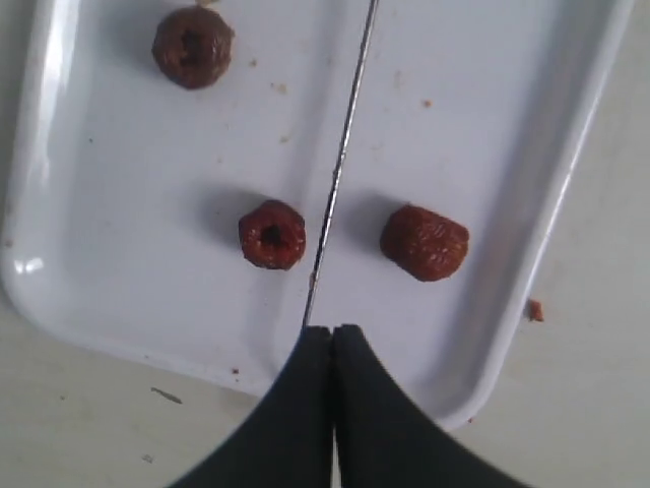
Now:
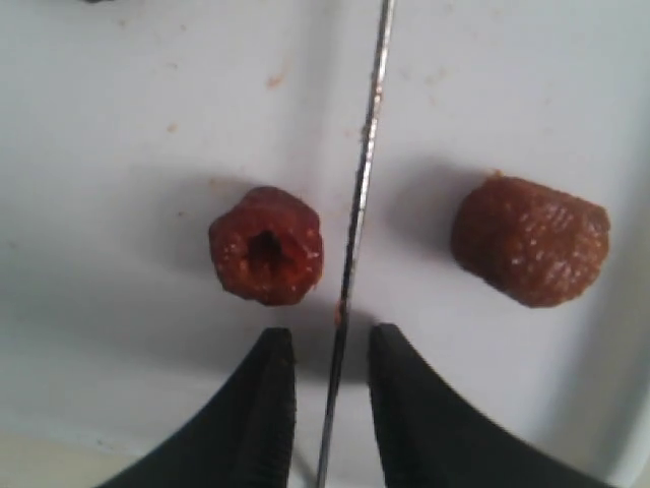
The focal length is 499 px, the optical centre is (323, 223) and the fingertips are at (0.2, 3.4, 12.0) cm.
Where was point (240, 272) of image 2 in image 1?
[256, 248]
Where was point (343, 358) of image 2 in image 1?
[313, 307]
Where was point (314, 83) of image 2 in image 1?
[307, 143]
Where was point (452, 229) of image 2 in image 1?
[381, 233]
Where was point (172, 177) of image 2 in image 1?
[215, 190]
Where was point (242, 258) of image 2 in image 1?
[258, 240]
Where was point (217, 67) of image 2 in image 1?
[251, 128]
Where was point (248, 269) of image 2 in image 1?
[261, 246]
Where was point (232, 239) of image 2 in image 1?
[253, 227]
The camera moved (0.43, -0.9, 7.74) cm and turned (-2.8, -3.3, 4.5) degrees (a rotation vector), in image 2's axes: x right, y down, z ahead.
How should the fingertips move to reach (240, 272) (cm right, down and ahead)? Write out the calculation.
Match in image 1: (256, 248)
Lens distortion: small
Corrected for the turn = (256, 248) rotated by (2.8, 3.3, -4.5) degrees = (286, 228)
Shift in x = 286 − 240 = 46 px
Pixels from centre = 286 − 323 = -37 px
Depth = (focal length × move right − pixels from centre × move ahead) / shift = (499 × 0.43 − (-37) × 7.74) / 46 = (214.57 − (-286.38)) / 46 = 500.95 / 46 = 10.9 cm
Right of the camera = (x − centre x) × depth / focal length = (240 − 323) × 10.9 / 499 = -1.8 cm
Down from the camera = (y − centre y) × depth / focal length = (272 − 223) × 10.9 / 499 = 1.1 cm
From the fingertips = (right, down, depth) − fingertips = (-1.8, 1.1, 10.9) − (0.2, 3.4, 12.0) = (-2.0, -2.3, -1.1) cm
Between the fingers? no
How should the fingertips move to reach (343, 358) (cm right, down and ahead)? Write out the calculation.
Match in image 1: (313, 307)
Lens distortion: small
Corrected for the turn = (313, 307) rotated by (2.8, 3.3, -4.5) degrees = (347, 282)
Shift in y = 282 − 358 = -76 px
Pixels from centre = 282 − 223 = 59 px
Depth = (focal length × move down − pixels from centre × move ahead) / shift = (499 × (-0.9) − 59 × 7.74) / (-76) = (-449.1 − 456.66) / (-76) = -905.76 / (-76) = 11.9 cm
Right of the camera = (x − centre x) × depth / focal length = (343 − 323) × 11.9 / 499 = 0.5 cm
Down from the camera = (y − centre y) × depth / focal length = (358 − 223) × 11.9 / 499 = 3.2 cm
From the fingertips = (right, down, depth) − fingertips = (0.5, 3.2, 11.9) − (0.2, 3.4, 12.0) = (0.3, -0.2, -0.1) cm
Between the fingers? yes
